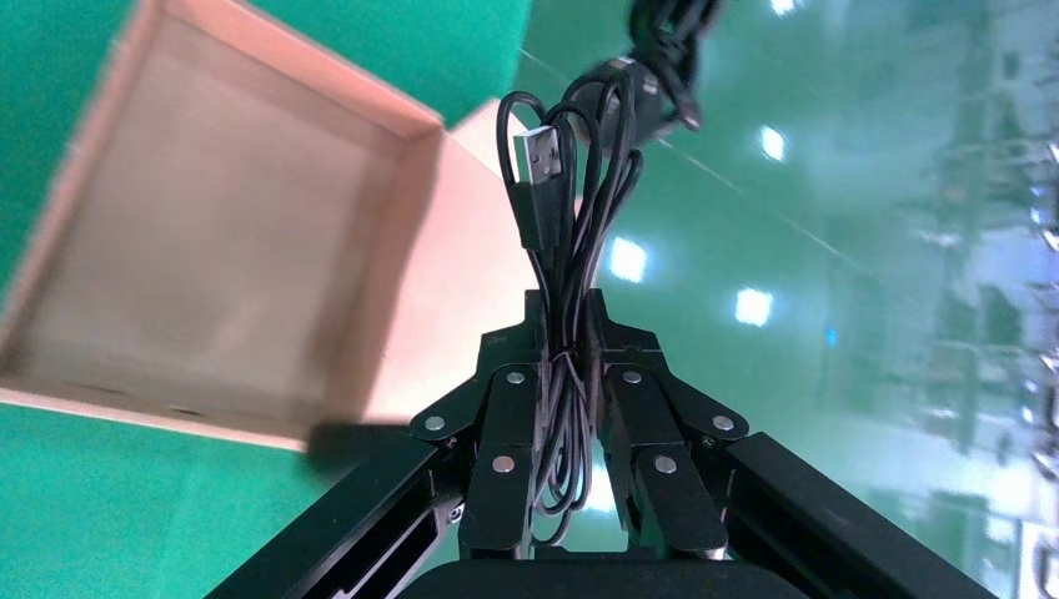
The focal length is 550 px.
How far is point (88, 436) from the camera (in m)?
0.30
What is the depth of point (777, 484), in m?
0.09
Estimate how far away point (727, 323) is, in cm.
167.5
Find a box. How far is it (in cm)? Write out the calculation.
Position in the image: (274, 273)
Endpoints: (208, 434), (363, 72)
Span in the image = sqrt((363 - 208)^2 + (434 - 72)^2) = 394 px
True span: about 24.1 cm
Distance = focal length * true span / span in the image = 550 * 24.1 / 394 = 33.6 cm
